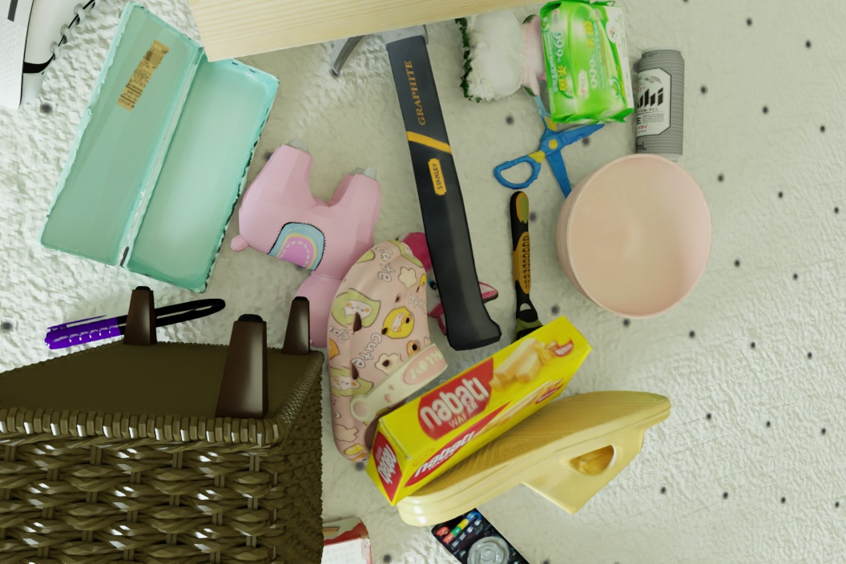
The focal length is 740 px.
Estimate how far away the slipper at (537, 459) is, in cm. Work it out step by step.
Edge pixels: (399, 514), (670, 404)
Actual size across the view ≈ 26.4 cm
Size in pixels = √((670 − 399)² + (514 − 404)²) = 292 px
Distance = focal length × actual size ÷ size in pixels = 740 × 26.4 ÷ 292 = 66.9 cm
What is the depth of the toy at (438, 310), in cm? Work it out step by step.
Edge pixels: (397, 238), (498, 296)
Actual size across the view ≈ 10.2 cm
Size in pixels = √((498 − 397)² + (296 − 238)²) = 116 px
Distance = focal length × actual size ÷ size in pixels = 740 × 10.2 ÷ 116 = 65.1 cm
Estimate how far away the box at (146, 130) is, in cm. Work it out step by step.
Edge pixels: (188, 36), (107, 264)
Actual size across the view ≈ 18.5 cm
Size in pixels = √((188 − 107)² + (264 − 36)²) = 242 px
Distance = focal length × actual size ÷ size in pixels = 740 × 18.5 ÷ 242 = 56.6 cm
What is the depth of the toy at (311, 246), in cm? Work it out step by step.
Edge pixels: (379, 188), (309, 338)
Actual size across the view ≈ 13.4 cm
Size in pixels = √((379 − 309)² + (338 − 188)²) = 166 px
Distance = focal length × actual size ÷ size in pixels = 740 × 13.4 ÷ 166 = 59.7 cm
